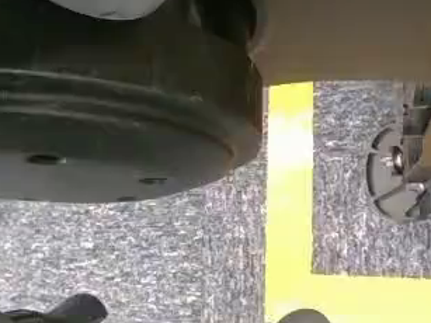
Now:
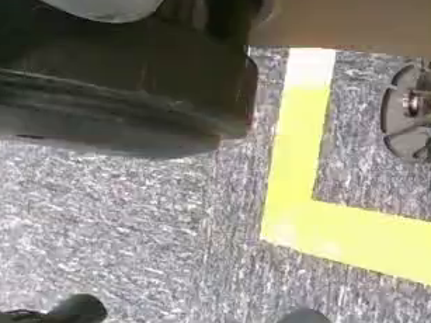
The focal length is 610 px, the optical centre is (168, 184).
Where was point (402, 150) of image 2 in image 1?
[394, 211]
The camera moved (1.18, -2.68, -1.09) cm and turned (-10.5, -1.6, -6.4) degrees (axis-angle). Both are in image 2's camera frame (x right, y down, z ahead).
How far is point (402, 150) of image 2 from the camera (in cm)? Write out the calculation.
Match in image 1: (394, 211)
Lens distortion: small
Without the rotation = (394, 211) rotated by (10.5, 1.6, 6.4) degrees = (417, 125)
Disparity in y = 125 - 150 = -25 px
Pixels from centre = 125 - 184 = -59 px
Depth = (focal length * move down - pixels from centre * move ahead) / disparity = (610 * (-2.68) - (-59) * (-1.09)) / (-25) = (-1634.8 - 64.31) / (-25) = -1699.11 / (-25) = 68.0 cm
